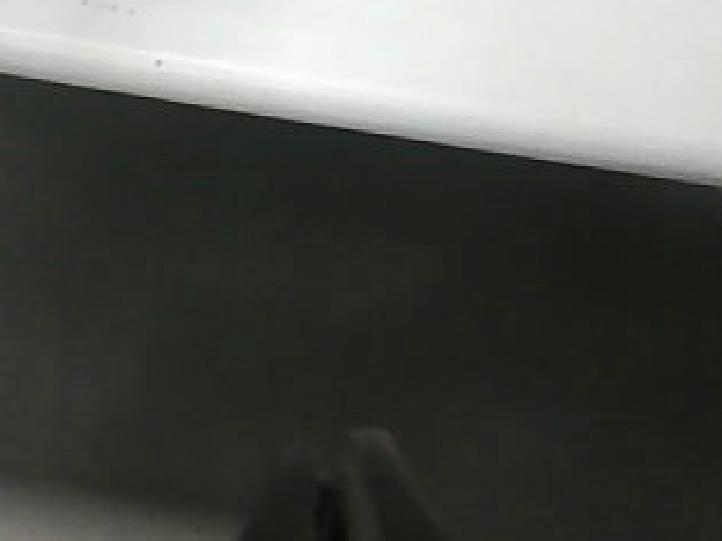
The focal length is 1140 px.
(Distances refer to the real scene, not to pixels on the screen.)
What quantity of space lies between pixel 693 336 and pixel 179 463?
50.3 cm

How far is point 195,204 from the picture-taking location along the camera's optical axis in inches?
45.40

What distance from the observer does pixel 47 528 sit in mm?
1053

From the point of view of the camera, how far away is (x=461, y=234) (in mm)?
1140

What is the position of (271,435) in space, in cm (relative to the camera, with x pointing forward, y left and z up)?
(108.3, 8.4, -15.6)

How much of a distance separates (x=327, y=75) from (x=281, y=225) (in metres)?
0.75

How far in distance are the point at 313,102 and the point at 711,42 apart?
0.475 ft

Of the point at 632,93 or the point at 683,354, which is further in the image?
the point at 683,354

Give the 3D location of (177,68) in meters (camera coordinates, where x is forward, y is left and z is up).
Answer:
(0.403, 0.066, 0.072)

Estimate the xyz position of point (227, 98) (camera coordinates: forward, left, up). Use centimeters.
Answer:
(40.5, 4.8, 6.2)

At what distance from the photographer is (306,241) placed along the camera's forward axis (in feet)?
3.74

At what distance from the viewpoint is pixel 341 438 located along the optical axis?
1081 millimetres

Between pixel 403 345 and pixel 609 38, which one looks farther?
pixel 403 345

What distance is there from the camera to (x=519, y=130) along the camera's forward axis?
401 millimetres

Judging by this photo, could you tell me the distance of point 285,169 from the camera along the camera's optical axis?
3.815ft

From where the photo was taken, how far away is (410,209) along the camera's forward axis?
1.15 metres

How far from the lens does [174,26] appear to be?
0.41 meters

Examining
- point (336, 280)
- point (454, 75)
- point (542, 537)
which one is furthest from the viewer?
point (336, 280)

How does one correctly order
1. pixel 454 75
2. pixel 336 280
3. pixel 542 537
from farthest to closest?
pixel 336 280
pixel 542 537
pixel 454 75

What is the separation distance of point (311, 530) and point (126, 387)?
103.3 cm

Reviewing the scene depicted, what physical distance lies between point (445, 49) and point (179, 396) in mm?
744

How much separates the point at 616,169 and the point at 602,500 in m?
0.71

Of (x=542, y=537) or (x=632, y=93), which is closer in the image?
(x=632, y=93)
